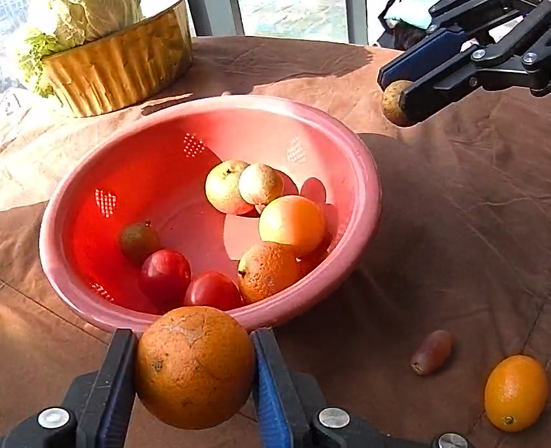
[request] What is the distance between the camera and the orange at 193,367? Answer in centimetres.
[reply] 9.7 centimetres
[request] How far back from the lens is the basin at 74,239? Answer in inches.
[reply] 8.6 inches
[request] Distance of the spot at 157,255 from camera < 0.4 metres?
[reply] yes
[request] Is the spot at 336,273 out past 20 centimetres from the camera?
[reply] no
